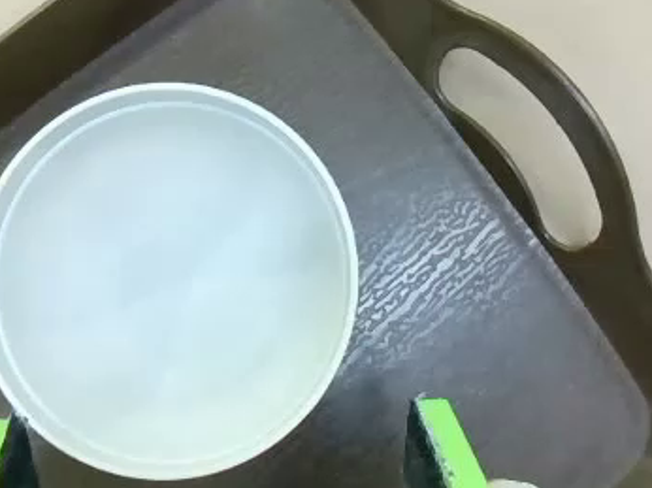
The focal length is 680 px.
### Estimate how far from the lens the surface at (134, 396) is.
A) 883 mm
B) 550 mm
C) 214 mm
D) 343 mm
C) 214 mm

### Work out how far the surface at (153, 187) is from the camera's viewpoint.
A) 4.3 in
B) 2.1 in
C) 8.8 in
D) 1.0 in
C) 8.8 in

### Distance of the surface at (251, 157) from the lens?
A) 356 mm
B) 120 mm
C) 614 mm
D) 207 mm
D) 207 mm

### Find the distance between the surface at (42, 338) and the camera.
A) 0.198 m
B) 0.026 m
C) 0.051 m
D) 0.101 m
A) 0.198 m

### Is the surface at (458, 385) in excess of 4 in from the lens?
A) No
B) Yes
B) Yes

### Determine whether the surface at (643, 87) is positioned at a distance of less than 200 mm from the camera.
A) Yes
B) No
B) No

